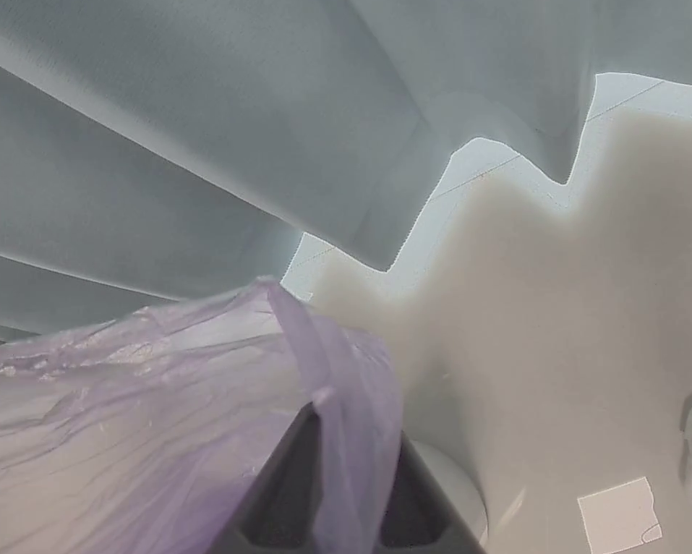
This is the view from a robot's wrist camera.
The surface at (435, 349) from the surface at (523, 77), distance? -> 0.288 m
Find the real distance, not the image one, between the surface at (485, 347) and the surface at (212, 118). -> 0.334 m
Checking: how far is the surface at (366, 35) from my camera right now? -> 0.241 m
From the camera's point of view, is the surface at (435, 349) more than 0.2 m away? -> yep
What's the camera depth reading for the surface at (212, 118)? -> 0.196 m
